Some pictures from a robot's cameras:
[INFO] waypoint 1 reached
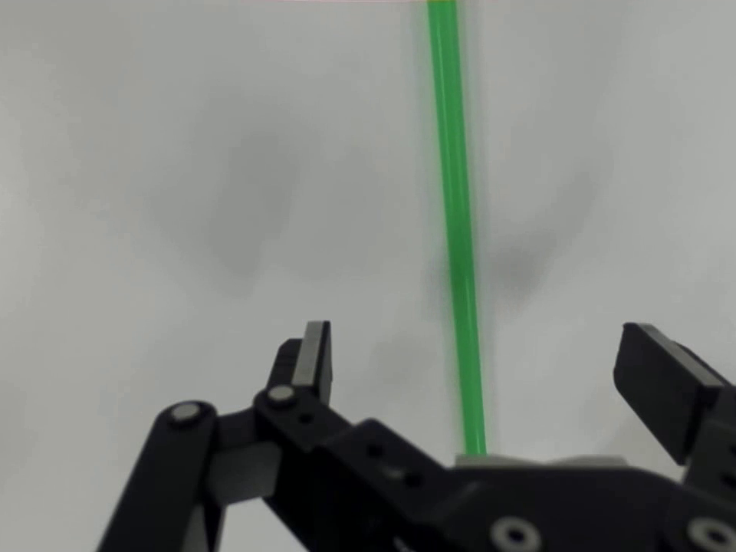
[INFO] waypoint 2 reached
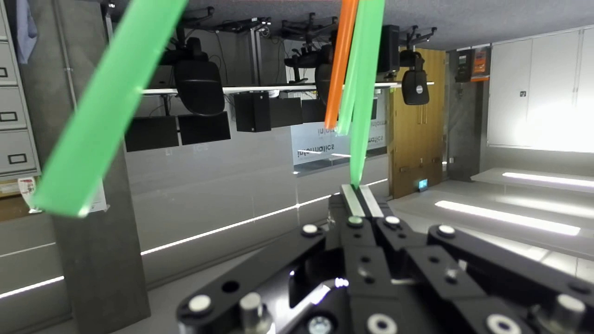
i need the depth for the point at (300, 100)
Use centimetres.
387.0

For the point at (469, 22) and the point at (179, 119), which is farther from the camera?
point at (469, 22)

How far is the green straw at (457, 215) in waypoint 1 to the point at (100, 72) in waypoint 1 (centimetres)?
12.1

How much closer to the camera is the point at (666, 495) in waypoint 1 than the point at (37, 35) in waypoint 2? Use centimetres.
237.6

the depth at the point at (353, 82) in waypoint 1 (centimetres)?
15.9

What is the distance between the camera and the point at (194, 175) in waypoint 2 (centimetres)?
371.1

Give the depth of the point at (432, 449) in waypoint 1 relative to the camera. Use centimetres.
20.9

